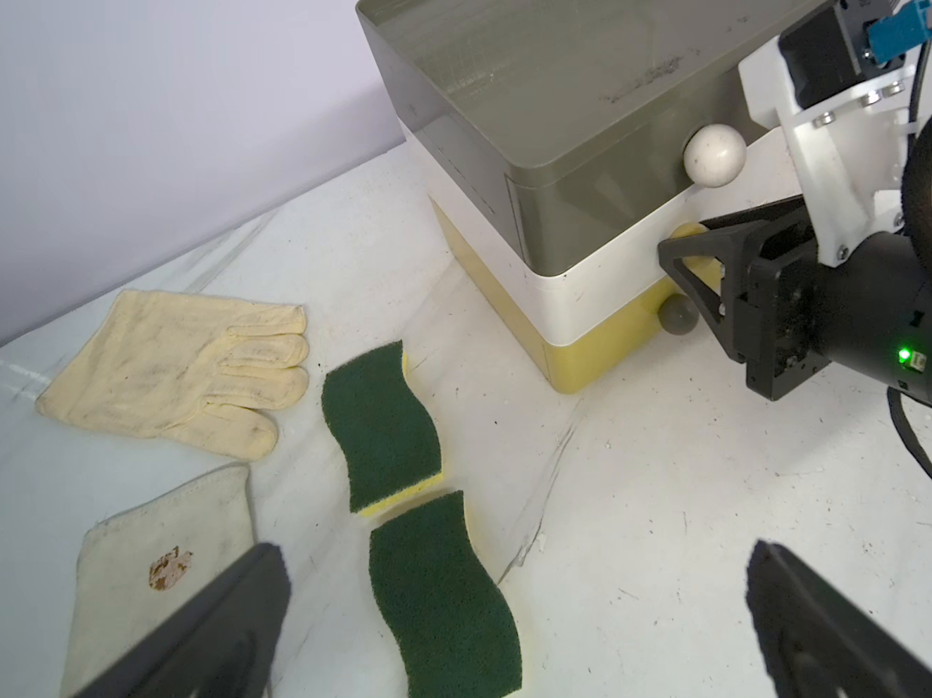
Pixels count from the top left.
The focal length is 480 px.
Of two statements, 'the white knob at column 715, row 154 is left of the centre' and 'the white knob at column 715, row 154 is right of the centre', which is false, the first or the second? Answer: The first.
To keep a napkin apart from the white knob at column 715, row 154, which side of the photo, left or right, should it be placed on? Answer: Left.
